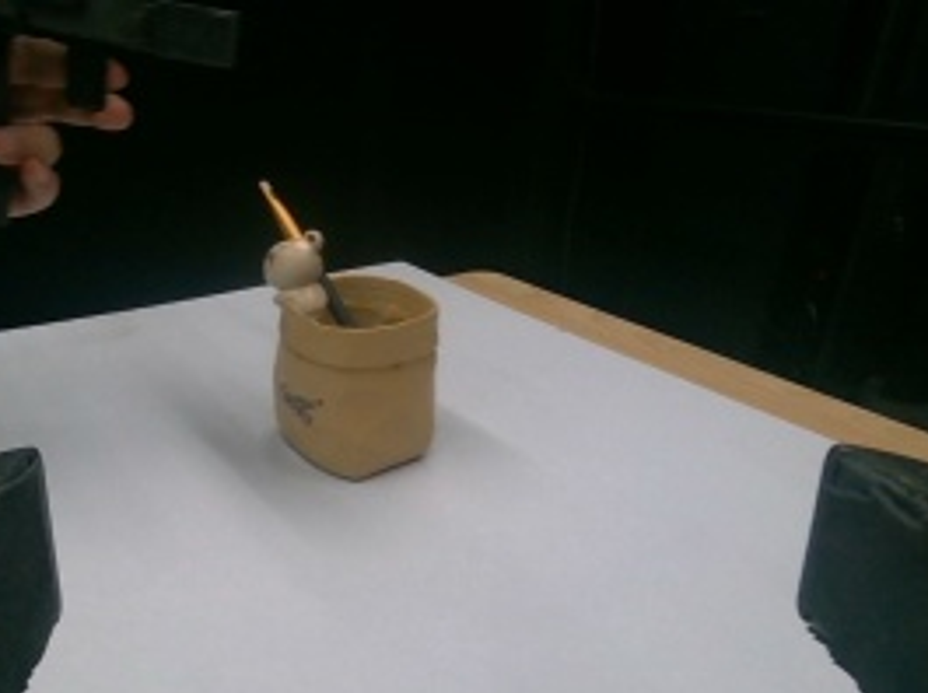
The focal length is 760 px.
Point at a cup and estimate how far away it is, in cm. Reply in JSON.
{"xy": [358, 376], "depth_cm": 33.5}
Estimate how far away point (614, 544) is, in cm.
31.9
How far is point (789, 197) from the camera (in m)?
1.302
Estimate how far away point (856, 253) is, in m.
1.341
